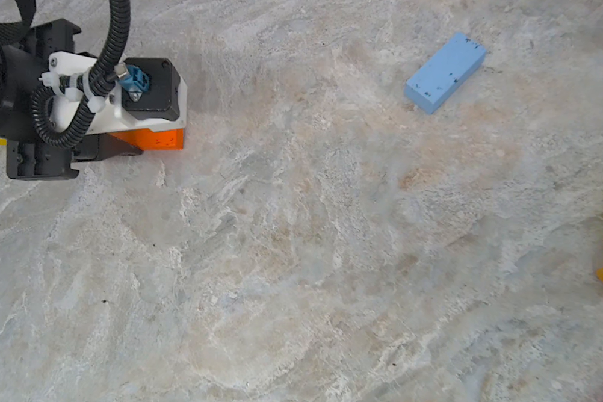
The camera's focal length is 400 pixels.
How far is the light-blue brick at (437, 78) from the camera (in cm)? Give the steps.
True span: about 6.8 cm
Opposite edges: (414, 102), (475, 41)
Apparent span = sqrt((475 - 414)^2 + (102 - 41)^2) = 86 px
Distance = focal length * true span / apparent span = 400 * 6.8 / 86 = 31.6 cm
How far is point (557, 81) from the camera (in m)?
0.319
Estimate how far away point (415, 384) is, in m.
0.277
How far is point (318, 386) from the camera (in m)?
0.290
